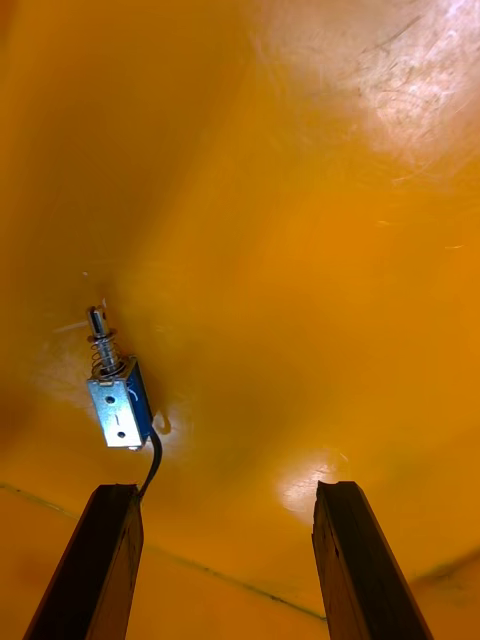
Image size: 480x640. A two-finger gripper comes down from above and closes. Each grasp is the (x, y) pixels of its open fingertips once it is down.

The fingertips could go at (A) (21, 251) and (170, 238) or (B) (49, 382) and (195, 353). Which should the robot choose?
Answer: B

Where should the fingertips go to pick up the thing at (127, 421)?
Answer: [[70, 373], [173, 362]]

